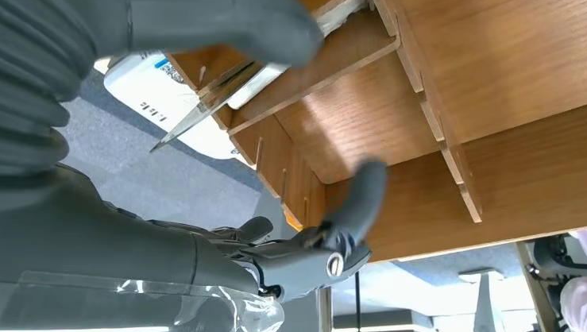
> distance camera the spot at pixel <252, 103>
18 centimeters
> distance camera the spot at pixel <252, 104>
18 centimeters
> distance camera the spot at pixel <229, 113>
19 centimeters
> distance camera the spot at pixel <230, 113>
19 centimeters
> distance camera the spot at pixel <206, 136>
28 centimeters
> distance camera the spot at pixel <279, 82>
17 centimeters
